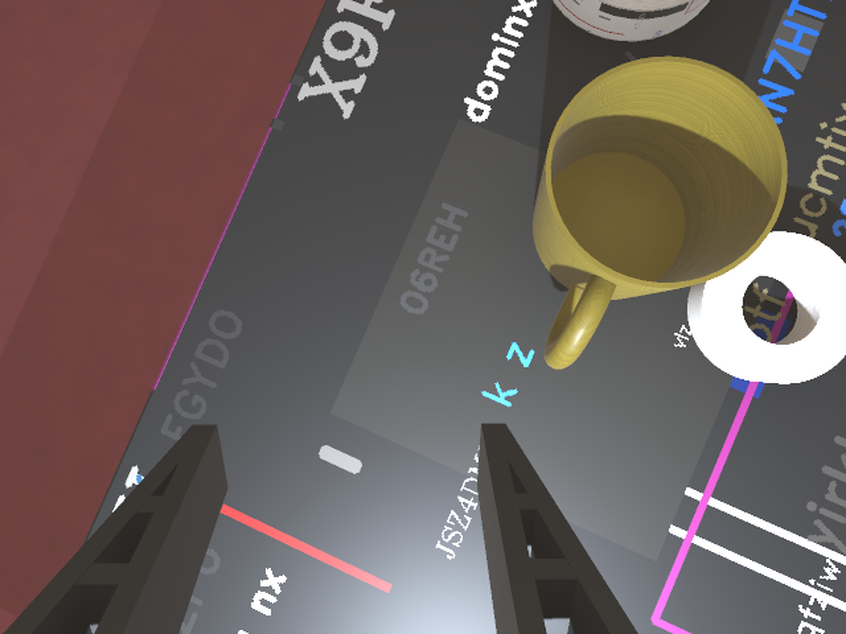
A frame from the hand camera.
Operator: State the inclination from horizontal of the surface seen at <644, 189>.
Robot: 0 deg
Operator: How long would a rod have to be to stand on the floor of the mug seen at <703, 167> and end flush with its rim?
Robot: 83 mm
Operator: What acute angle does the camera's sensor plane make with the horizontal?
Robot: 6 deg
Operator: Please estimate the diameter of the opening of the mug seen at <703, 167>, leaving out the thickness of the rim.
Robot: 74 mm
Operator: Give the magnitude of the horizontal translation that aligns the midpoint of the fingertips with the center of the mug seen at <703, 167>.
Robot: 116 mm
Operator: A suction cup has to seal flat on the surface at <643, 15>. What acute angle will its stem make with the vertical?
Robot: 88 deg
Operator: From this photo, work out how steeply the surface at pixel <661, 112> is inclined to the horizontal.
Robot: 87 deg
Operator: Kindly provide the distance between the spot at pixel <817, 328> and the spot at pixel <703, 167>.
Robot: 84 mm
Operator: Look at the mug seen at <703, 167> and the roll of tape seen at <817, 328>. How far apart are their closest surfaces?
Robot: 10 mm
